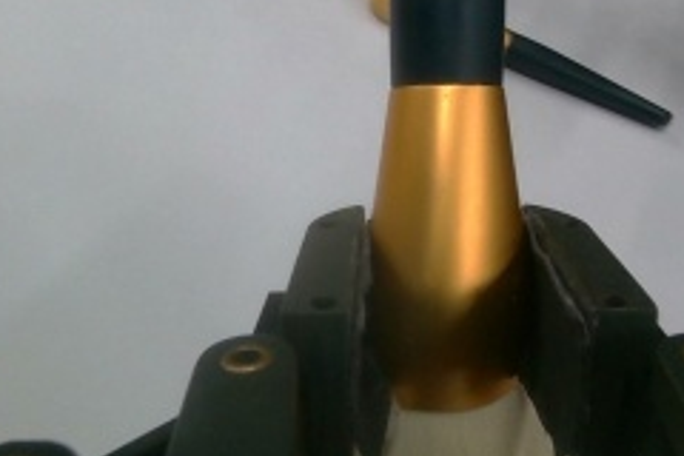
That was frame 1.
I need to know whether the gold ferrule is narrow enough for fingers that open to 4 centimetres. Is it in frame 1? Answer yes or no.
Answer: Yes
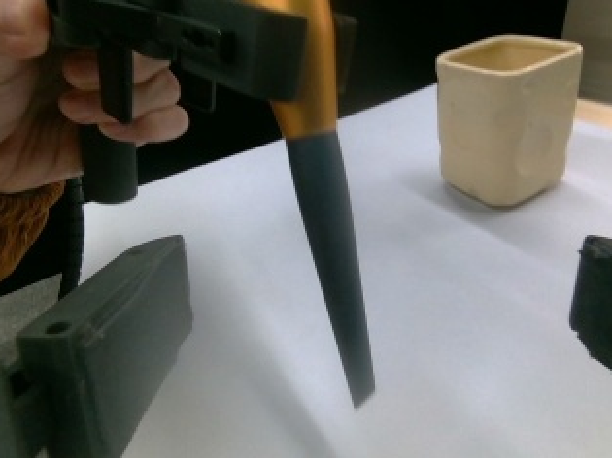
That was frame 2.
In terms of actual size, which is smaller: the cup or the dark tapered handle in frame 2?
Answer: The dark tapered handle
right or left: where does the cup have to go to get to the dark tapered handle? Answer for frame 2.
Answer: Left
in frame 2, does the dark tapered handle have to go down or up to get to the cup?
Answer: Up
